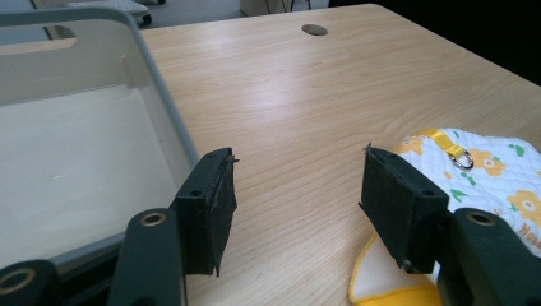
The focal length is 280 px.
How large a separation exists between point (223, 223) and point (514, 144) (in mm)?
293

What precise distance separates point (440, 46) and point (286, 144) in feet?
1.403

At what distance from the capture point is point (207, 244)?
7.3 centimetres

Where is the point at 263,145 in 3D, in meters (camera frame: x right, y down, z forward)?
(-0.008, -0.008, 0.290)

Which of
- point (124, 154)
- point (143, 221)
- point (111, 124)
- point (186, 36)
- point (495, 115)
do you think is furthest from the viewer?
point (186, 36)

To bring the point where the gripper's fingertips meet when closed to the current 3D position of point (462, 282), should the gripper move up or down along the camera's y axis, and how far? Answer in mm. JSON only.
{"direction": "down", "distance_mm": 21}

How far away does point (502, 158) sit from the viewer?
24.1 centimetres

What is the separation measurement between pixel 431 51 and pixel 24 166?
60.3 cm

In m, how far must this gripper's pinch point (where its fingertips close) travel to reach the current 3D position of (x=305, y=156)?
0.175

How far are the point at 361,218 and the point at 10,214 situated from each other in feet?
0.920

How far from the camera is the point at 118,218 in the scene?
21.9 centimetres

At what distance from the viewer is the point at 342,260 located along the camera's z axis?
0.702ft

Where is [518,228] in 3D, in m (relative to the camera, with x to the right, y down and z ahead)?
(0.172, 0.053, 0.191)

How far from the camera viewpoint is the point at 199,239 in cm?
7.3

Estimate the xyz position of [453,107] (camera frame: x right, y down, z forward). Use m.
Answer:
(0.253, -0.063, 0.380)

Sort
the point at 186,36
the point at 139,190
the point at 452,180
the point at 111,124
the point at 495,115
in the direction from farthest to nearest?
the point at 186,36 > the point at 495,115 > the point at 111,124 > the point at 139,190 > the point at 452,180

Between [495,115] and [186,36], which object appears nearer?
[495,115]

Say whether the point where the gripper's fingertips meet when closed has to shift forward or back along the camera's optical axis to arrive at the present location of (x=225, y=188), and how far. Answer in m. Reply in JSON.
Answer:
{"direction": "back", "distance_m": 0.026}

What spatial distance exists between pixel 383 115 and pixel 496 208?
181mm

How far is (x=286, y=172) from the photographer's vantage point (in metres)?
0.268

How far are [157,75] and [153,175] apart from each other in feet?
0.295

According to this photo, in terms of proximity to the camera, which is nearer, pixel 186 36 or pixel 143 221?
pixel 143 221

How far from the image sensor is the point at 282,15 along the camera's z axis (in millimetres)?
539

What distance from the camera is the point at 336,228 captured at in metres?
0.232

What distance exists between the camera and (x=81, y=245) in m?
0.202

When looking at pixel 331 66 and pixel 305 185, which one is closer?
pixel 305 185

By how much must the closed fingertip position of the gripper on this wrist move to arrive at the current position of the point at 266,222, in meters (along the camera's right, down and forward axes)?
(-0.013, 0.050, 0.116)
